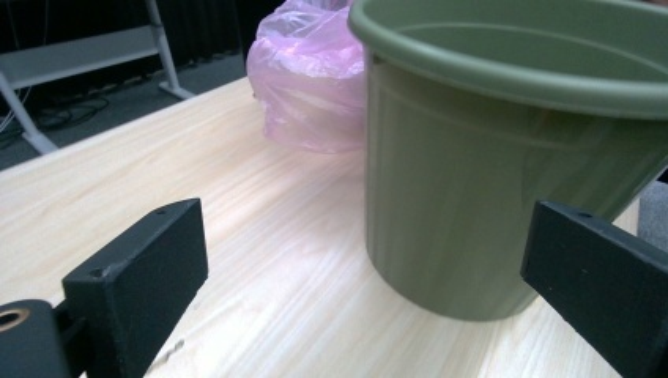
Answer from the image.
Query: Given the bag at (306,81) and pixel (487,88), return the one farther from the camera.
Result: The bag at (306,81)
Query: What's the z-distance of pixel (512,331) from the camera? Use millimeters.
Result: Approximately 257mm
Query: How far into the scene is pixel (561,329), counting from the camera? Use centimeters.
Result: Approximately 25.8cm
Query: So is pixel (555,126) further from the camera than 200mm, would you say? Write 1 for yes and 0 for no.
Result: 0
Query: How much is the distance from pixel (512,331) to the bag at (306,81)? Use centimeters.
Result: Approximately 28.8cm
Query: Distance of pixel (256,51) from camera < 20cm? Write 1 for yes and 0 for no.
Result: 0
